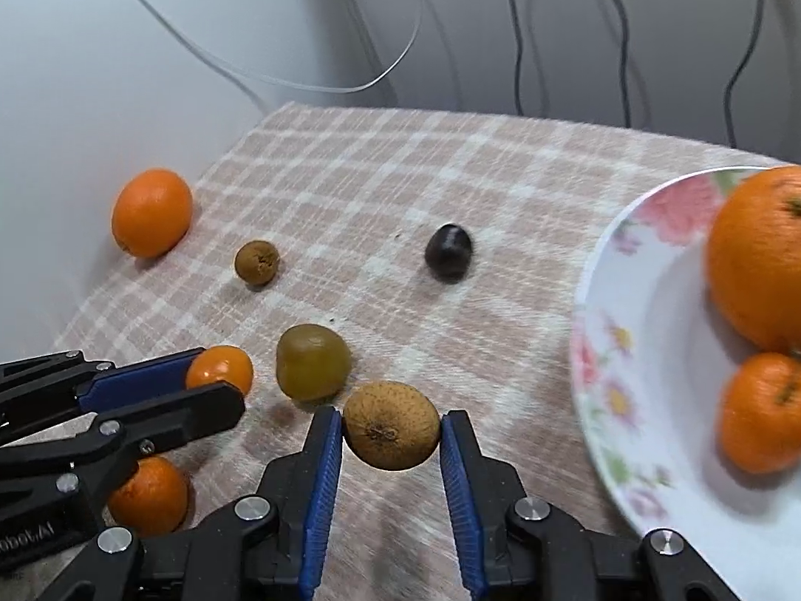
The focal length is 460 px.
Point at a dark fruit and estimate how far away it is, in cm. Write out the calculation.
Pixel: (449, 248)
Edge pixels: (437, 277), (462, 228)
Size in pixels = √((462 − 437)² + (277 − 228)²) = 55 px
Real size ≈ 2.5 cm
Depth = focal length × real size / size in pixels = 460 × 2.5 / 55 = 20.9 cm
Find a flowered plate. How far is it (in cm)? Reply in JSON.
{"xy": [650, 316], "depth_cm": 14.4}
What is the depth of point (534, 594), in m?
0.062
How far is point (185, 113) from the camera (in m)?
0.378
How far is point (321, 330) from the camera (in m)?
0.188
